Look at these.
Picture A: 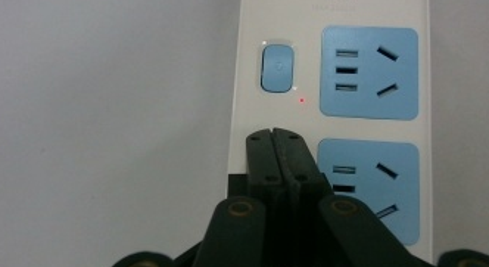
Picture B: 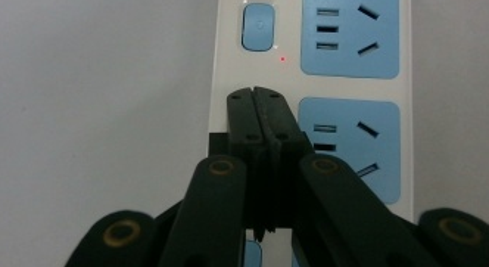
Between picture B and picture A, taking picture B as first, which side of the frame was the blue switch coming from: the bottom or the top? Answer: the top
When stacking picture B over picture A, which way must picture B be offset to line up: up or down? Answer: down
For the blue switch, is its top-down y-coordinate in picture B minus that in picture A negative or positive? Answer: negative
